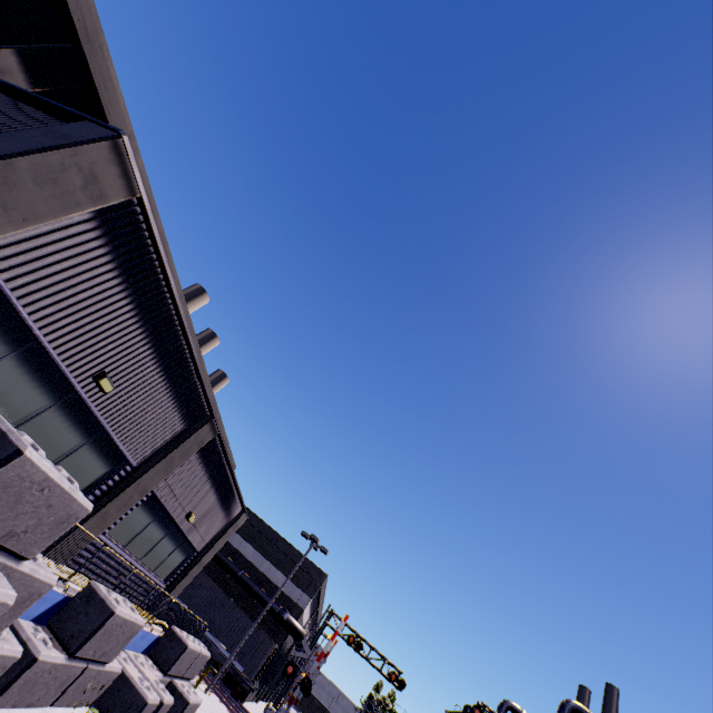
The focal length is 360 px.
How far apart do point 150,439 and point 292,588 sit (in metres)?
31.0

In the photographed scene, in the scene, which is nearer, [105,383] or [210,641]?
[105,383]

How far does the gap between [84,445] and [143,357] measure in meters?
2.44

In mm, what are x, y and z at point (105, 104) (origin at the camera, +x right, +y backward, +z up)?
(-8082, -11469, 8118)

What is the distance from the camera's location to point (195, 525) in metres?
14.3

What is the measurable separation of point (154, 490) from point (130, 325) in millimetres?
6030

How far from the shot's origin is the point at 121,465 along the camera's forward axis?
959 centimetres

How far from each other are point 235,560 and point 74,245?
121 feet

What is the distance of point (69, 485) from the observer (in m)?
5.17

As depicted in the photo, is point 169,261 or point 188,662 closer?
point 188,662

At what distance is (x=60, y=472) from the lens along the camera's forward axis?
211 inches

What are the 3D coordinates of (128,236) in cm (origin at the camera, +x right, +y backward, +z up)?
(-437, -684, 230)

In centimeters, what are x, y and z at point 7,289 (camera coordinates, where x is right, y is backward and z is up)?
(-555, -566, 107)

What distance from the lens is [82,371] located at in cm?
735

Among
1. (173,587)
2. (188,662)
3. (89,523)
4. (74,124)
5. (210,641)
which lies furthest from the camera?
(210,641)

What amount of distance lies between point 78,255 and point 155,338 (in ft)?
8.36

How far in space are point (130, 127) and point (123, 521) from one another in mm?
13043

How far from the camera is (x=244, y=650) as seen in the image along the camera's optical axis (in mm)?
26828

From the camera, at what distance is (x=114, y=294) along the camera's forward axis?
713 cm

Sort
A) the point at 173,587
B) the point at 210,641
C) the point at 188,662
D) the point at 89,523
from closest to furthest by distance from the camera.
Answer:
the point at 89,523 → the point at 188,662 → the point at 173,587 → the point at 210,641

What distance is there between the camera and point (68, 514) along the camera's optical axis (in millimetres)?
5332

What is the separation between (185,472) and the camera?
12016mm
